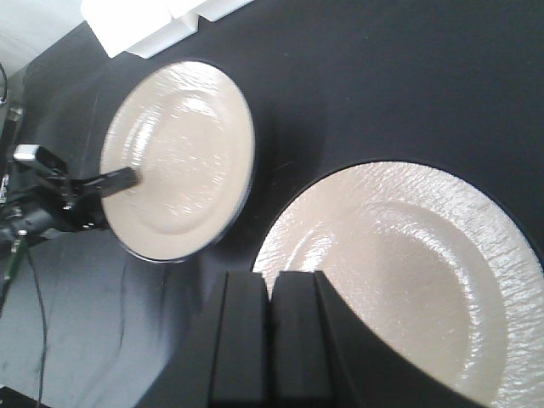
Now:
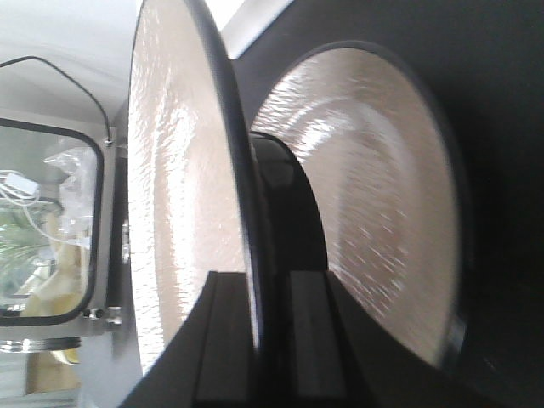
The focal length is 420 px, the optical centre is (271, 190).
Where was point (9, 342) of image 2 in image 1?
out of view
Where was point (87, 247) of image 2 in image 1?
out of view
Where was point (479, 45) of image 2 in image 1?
[264, 76]
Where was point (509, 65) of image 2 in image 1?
[273, 87]
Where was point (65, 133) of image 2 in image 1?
out of view
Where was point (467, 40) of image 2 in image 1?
[261, 73]
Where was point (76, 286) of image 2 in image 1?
out of view
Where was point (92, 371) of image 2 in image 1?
out of view
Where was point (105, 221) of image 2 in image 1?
out of view
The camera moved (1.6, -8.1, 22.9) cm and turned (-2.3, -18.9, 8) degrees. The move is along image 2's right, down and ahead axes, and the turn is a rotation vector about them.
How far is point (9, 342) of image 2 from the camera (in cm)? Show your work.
In image 1: out of view, so can't triangulate
Depth ≈ 78.9 cm
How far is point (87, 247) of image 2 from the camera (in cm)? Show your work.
In image 1: out of view, so can't triangulate
Depth ≈ 87.4 cm
